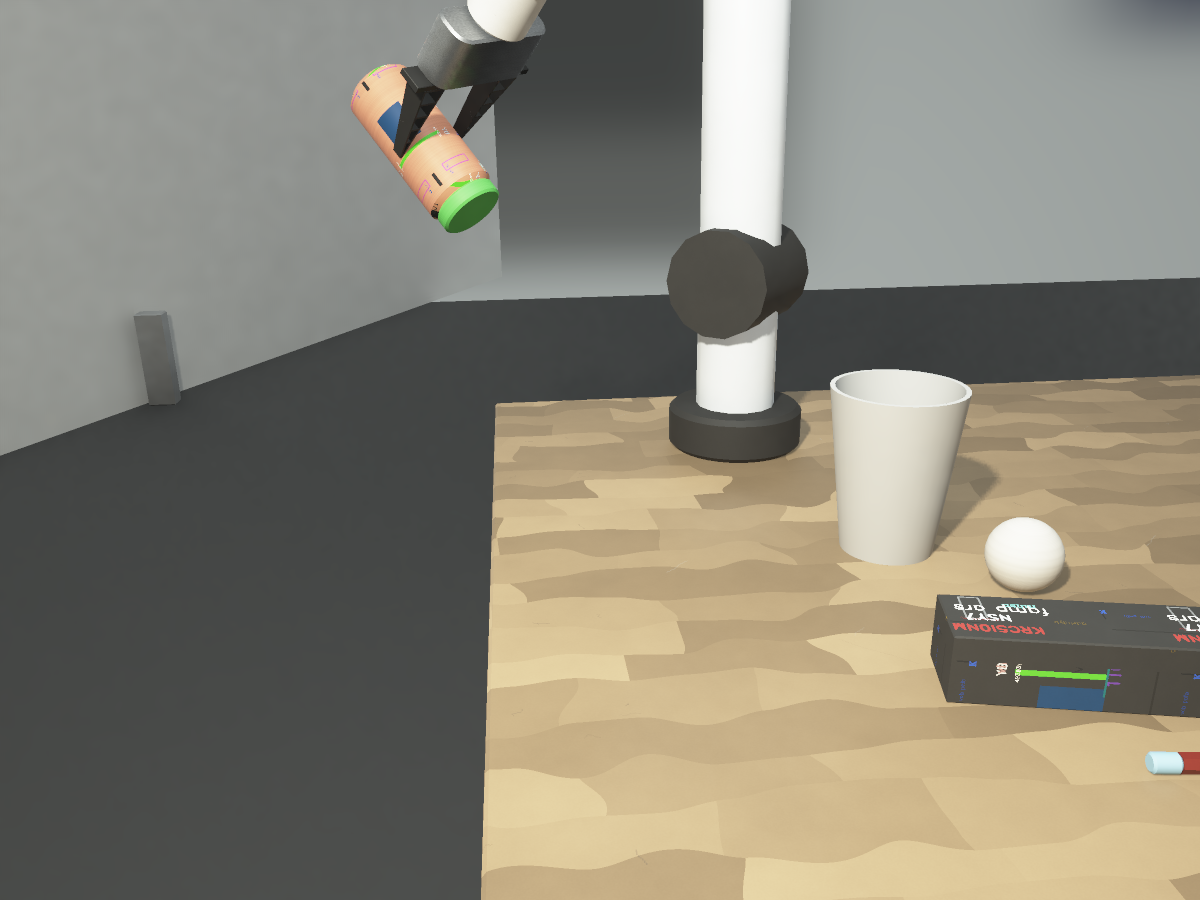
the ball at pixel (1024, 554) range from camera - 0.54 m.
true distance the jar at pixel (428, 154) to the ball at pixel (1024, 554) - 0.59 m.
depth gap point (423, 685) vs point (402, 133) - 0.81 m.
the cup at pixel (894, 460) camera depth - 0.57 m.
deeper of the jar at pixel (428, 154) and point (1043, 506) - The jar at pixel (428, 154).
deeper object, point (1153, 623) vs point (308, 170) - Point (308, 170).
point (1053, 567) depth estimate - 0.54 m.
